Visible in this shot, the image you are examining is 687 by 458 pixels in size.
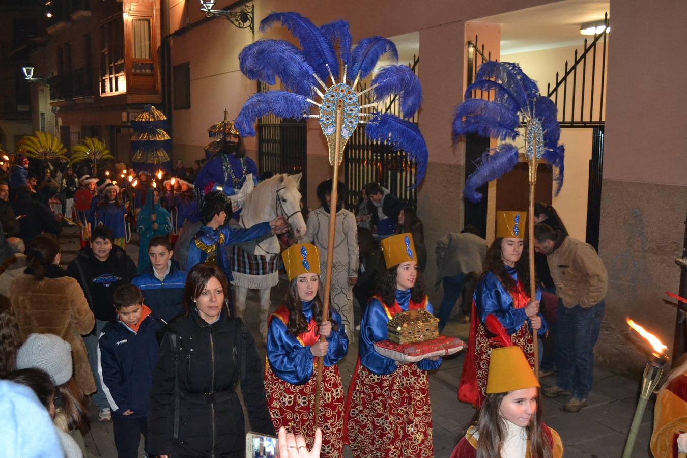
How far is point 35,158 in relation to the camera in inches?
861

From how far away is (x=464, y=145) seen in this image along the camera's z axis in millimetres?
9906

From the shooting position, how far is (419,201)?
35.3 ft

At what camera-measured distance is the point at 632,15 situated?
745cm

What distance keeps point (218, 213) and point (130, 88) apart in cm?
1971

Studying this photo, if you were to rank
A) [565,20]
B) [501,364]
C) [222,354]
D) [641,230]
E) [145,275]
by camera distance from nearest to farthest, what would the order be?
[501,364]
[222,354]
[145,275]
[641,230]
[565,20]

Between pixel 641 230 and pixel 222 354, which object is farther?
pixel 641 230

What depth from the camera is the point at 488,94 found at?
384 inches

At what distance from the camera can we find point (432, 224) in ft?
34.8

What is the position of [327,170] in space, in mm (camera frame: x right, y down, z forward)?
(-300, -1136, 13469)

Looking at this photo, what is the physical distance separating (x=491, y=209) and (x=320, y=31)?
563 centimetres

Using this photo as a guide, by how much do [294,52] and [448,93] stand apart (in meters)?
5.30

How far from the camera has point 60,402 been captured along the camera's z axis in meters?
3.52

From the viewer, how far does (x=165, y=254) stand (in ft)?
18.7

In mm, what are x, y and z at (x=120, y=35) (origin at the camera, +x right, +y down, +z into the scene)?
(-8469, -7366, 26500)

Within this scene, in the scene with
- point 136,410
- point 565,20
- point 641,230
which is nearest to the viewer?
point 136,410

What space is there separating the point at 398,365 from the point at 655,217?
380 cm

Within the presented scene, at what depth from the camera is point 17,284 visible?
5.87 meters

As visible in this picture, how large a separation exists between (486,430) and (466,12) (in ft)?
24.7

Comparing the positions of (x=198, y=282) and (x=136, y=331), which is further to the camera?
(x=136, y=331)

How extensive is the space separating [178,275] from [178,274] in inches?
0.7

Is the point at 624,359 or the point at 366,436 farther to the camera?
the point at 624,359

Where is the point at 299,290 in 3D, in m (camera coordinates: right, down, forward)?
(-0.30, 0.42, 4.81)
